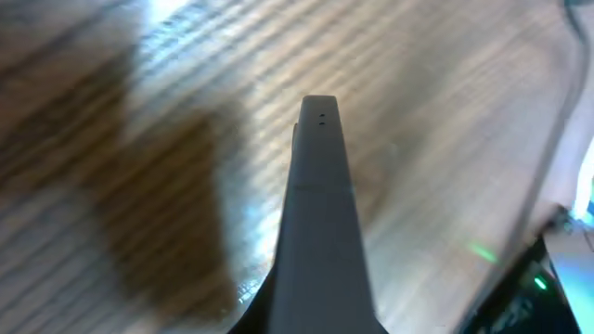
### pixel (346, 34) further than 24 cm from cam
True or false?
False.

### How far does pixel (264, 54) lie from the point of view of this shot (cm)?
10.7 cm.

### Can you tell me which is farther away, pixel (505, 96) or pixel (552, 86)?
Pixel (552, 86).

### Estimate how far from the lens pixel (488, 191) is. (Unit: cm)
28.3 cm.

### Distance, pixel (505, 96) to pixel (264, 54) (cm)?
21.5 cm.

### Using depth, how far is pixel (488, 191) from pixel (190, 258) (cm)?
27.7 cm.

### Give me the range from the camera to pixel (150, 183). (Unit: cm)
10.0 cm.

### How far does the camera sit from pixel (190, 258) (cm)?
11.9 cm.

